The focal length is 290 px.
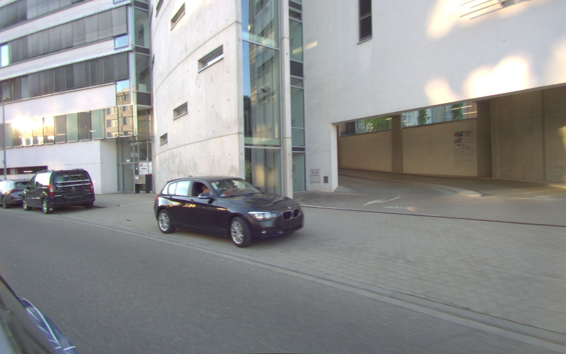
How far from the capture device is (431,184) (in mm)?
14360

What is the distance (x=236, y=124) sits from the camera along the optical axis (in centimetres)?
1083

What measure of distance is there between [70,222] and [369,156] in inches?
794

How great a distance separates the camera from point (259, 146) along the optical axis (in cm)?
1427

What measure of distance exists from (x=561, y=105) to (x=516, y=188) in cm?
409

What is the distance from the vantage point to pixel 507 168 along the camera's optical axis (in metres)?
15.3

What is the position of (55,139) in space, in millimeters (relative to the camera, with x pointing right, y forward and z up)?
(-18187, 23972, 2861)

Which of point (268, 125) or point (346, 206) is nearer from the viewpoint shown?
point (346, 206)

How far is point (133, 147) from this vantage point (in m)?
25.1

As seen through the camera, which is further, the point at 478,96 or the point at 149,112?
the point at 149,112

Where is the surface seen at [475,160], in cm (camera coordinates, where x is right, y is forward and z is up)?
(1240, 1852, 96)

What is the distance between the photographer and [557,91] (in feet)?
41.3

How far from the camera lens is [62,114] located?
23.3 m

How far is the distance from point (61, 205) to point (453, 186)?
664 inches

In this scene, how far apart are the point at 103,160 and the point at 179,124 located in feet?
37.5

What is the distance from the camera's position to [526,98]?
1411 centimetres

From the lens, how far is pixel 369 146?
23.8m

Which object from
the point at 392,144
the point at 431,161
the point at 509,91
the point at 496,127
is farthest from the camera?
the point at 392,144

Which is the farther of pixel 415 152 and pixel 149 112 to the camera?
pixel 149 112

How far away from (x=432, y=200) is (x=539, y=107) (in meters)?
8.11

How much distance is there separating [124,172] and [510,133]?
26.1 meters

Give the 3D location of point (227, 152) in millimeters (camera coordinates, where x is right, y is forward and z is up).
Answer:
(-1959, 11279, 876)

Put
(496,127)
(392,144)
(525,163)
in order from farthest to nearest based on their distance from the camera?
(392,144) → (496,127) → (525,163)
